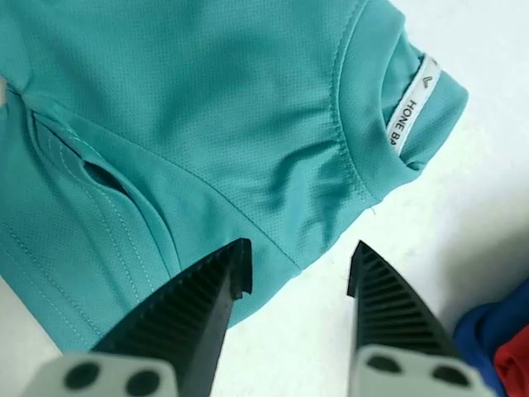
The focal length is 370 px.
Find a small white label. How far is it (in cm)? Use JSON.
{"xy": [416, 97], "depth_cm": 16.2}
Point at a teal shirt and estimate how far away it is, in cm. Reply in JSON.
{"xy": [175, 128], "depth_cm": 16.6}
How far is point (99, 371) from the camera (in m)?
0.069
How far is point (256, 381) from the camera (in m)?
0.190
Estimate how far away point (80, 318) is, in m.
0.167
